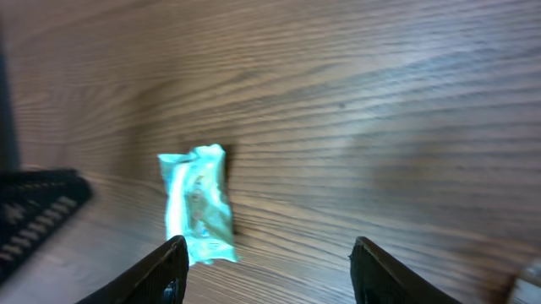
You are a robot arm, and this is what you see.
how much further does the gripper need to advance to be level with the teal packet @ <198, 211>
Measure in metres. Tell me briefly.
0.149 metres from the fingertips.
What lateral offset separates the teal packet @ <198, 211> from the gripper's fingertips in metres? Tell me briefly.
About 0.070 metres to the left, I think.
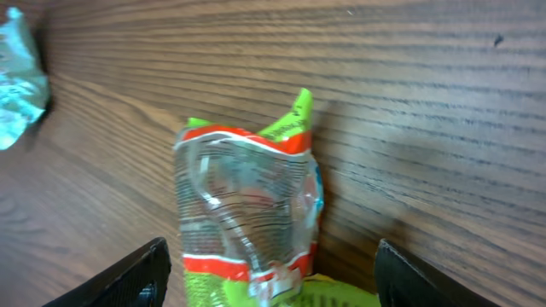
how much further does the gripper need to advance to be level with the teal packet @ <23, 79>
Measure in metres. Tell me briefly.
0.206 metres from the fingertips.
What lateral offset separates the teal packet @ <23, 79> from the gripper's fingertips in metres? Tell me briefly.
About 0.249 metres to the left, I think.
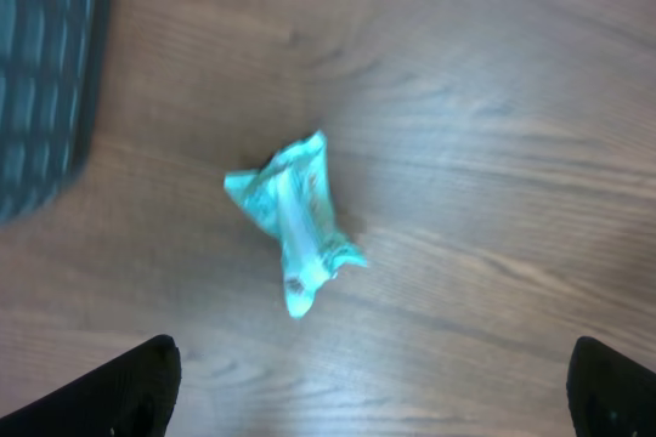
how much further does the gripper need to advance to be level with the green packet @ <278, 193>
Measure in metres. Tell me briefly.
0.192 metres from the fingertips.
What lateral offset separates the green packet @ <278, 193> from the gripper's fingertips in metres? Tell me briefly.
About 0.064 metres to the left, I think.
